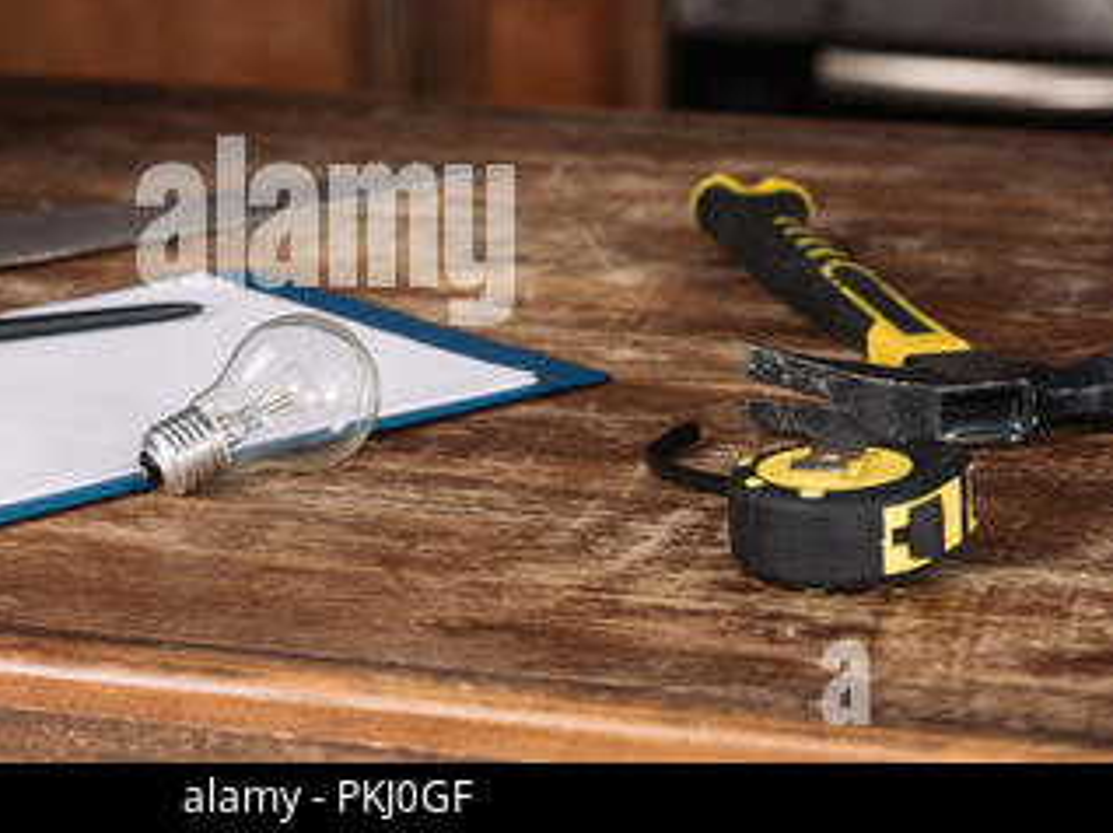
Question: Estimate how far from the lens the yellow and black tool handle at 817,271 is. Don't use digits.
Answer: One hundred forty-eight centimetres.

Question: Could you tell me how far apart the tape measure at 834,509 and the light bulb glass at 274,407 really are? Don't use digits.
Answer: Twenty-one centimetres.

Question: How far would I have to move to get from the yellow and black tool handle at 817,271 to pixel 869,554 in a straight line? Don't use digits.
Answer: Twenty-seven centimetres.

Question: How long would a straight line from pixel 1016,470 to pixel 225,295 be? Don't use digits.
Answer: Thirty-four centimetres.

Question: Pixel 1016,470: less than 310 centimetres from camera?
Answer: Yes.

